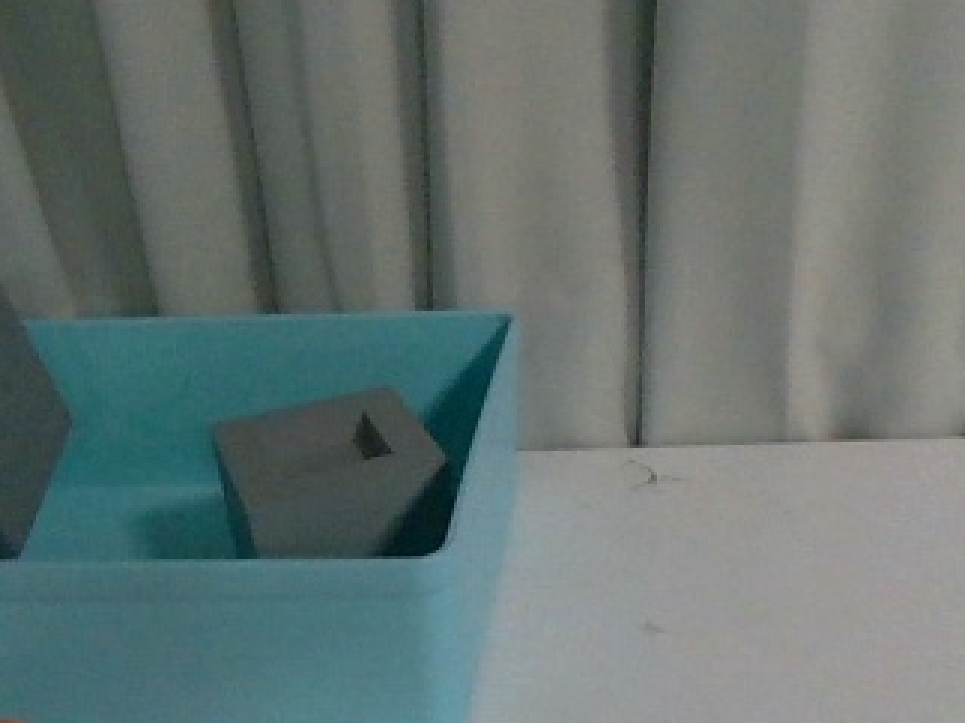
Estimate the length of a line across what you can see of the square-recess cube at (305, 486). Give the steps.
Actual size ≈ 9.4 cm
Opposite edges: (227, 503), (443, 458)
Apparent size = √((443 − 227)² + (503 − 458)²) = 221 px
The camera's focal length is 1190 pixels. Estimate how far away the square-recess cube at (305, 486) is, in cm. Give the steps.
Depth = focal length × actual size / apparent size = 1190 × 9.4 / 221 = 50.6 cm
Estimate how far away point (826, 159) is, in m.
0.610
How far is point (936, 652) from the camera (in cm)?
53.8
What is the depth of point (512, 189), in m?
0.618
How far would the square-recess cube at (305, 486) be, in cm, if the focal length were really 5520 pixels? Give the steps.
Depth = focal length × actual size / apparent size = 5520 × 9.4 / 221 = 234.8 cm
